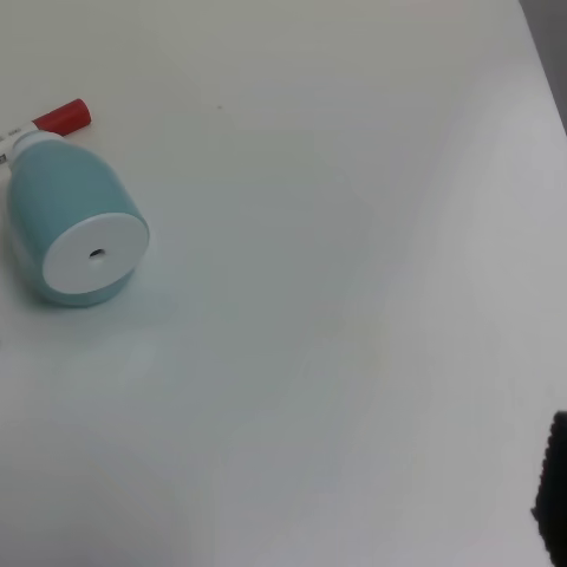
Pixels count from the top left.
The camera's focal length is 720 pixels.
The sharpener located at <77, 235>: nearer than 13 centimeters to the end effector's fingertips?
No.

